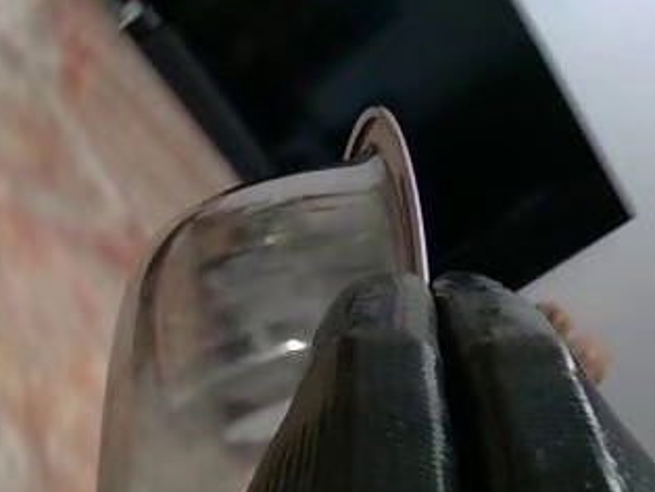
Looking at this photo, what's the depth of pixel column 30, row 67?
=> 69.6 cm
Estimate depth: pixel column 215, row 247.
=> 15.6 cm
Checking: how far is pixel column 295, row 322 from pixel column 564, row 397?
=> 8.5 cm
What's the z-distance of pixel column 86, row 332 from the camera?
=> 48.4 cm
